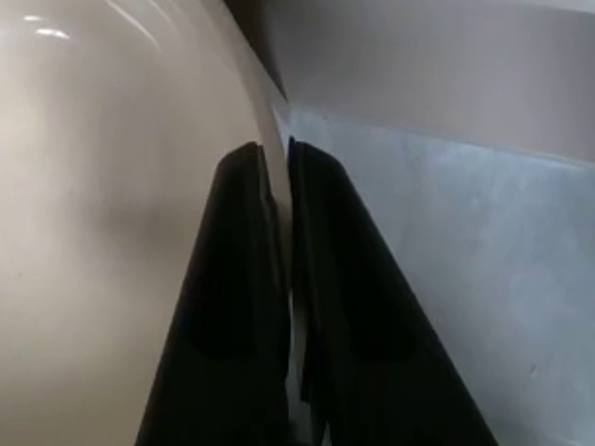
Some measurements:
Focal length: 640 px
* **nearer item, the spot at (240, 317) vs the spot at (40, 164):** The spot at (240, 317).
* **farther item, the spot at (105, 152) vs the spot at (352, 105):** The spot at (352, 105).
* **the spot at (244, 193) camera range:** 10.2 cm.
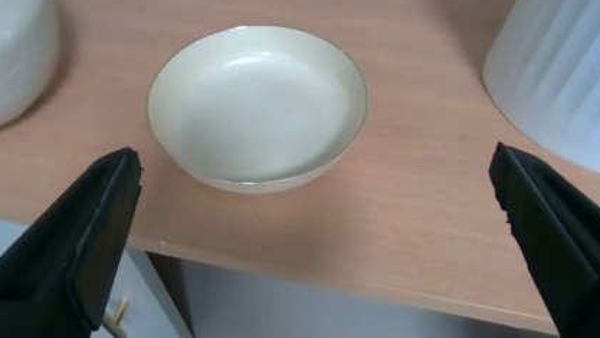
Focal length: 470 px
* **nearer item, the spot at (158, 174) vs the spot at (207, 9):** The spot at (158, 174).
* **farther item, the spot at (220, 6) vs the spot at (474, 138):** The spot at (220, 6).
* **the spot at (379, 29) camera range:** 39.1 cm.
